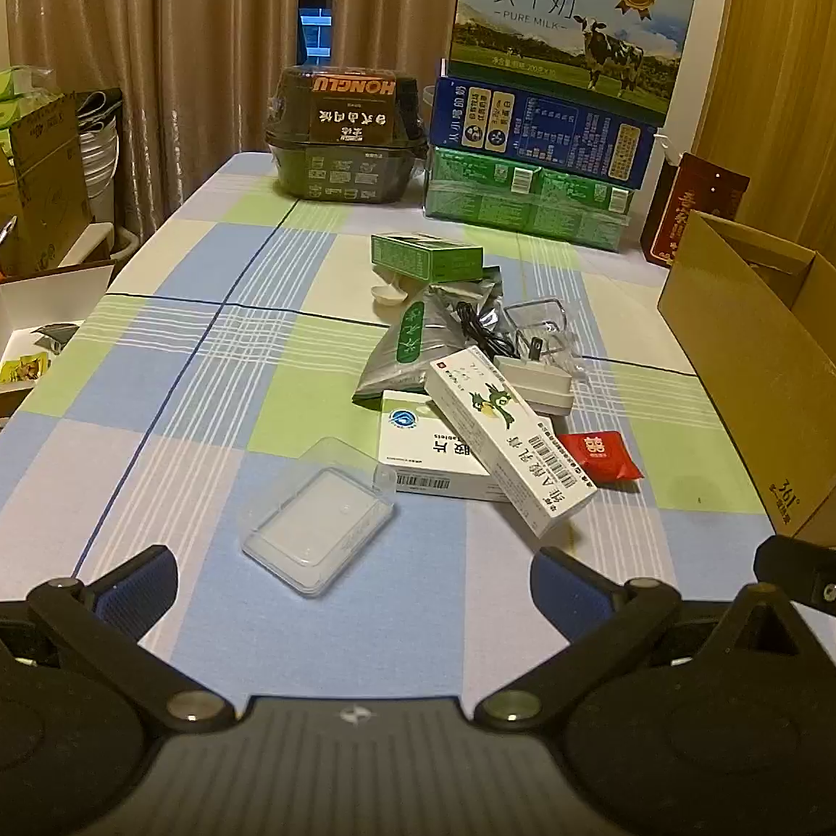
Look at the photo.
Along the image's vertical axis, the green box at column 423, row 258 is displaced from the white box at column 540, row 477 in this direction: up.
To sit at the horizontal centre of the frame, the cardboard box at column 797, row 408 should move left.
If the cardboard box at column 797, row 408 were picked up and set down at the white box at column 540, row 477, it would have traveled across the image to the left.
The cardboard box at column 797, row 408 reaches the green box at column 423, row 258 after moving, by the camera's directions, 27.8 cm to the left, 13.1 cm up and 14.1 cm forward.
the white box at column 540, row 477 is the destination; in depth from the camera, the green box at column 423, row 258 goes closer
